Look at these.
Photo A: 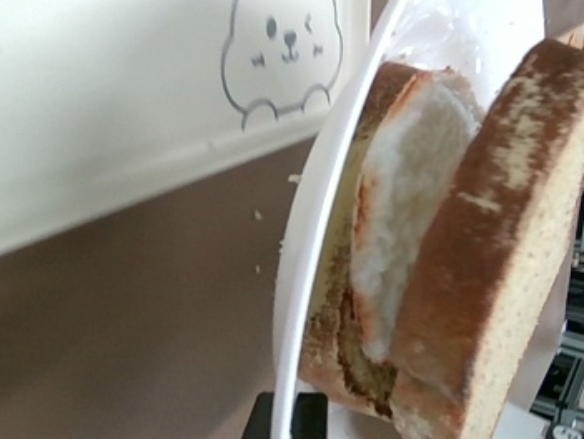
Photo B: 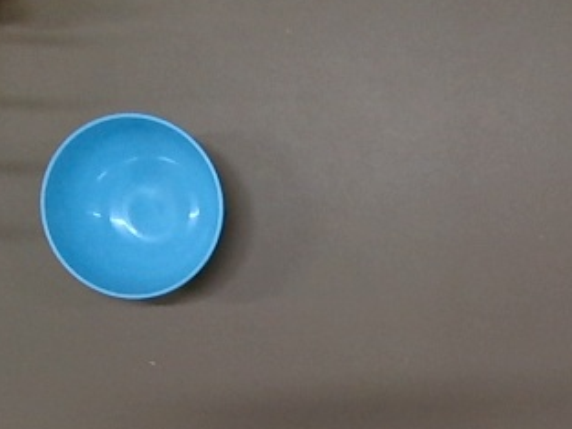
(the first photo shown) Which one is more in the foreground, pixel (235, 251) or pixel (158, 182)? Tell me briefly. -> Looks like pixel (158, 182).
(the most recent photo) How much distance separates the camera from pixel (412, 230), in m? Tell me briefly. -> It's roughly 0.559 meters from the lens.
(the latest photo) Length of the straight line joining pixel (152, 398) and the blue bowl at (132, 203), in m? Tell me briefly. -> Close to 0.159 meters.
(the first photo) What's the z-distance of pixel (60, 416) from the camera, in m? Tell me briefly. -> The camera is 0.265 meters from pixel (60, 416).
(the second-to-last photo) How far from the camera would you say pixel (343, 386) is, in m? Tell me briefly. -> Somewhere near 0.166 meters.
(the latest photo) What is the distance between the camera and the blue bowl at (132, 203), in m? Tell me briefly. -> I'd estimate 0.582 meters.
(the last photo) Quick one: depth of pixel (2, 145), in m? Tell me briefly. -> The depth is 0.607 meters.
